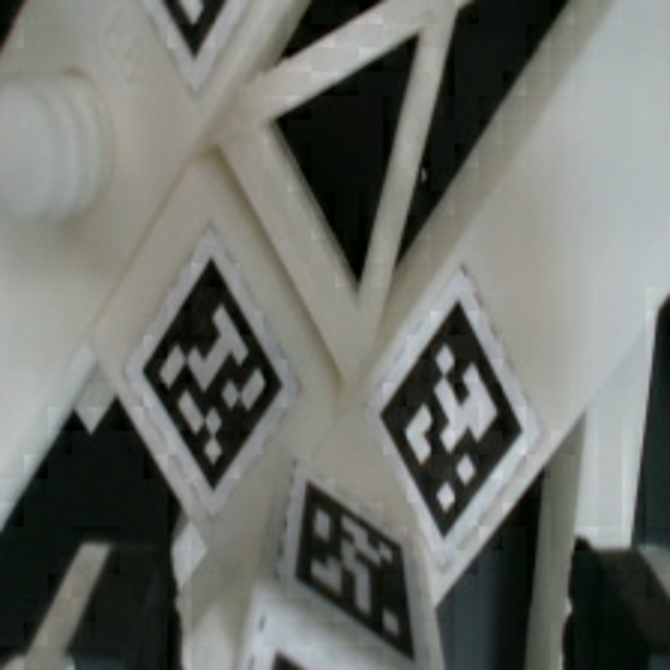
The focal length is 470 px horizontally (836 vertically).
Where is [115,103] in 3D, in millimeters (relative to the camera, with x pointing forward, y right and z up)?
(91, -43, 24)

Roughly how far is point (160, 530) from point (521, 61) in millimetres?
185

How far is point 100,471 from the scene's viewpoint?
8.22 inches

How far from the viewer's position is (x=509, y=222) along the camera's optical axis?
0.307 feet

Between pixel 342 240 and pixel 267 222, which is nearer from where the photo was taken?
pixel 267 222

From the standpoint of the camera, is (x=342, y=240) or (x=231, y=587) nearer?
(x=231, y=587)

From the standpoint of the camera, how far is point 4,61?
0.09 metres

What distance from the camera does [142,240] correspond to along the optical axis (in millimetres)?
95

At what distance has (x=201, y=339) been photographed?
0.10 meters

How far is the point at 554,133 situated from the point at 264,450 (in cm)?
6.8

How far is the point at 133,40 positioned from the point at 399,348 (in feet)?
0.20

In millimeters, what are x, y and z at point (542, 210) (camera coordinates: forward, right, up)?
(93, 40, 13)

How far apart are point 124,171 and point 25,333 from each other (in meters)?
0.03

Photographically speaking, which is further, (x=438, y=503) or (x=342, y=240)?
(x=342, y=240)

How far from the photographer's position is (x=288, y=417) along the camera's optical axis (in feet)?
0.33

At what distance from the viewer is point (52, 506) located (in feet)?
0.69

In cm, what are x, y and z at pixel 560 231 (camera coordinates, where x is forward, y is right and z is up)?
(9.3, 4.3, 1.1)

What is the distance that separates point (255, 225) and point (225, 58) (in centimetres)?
2.0

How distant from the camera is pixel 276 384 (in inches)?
3.91

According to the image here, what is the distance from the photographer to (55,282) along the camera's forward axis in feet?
0.32

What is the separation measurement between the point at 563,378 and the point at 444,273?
2.8cm
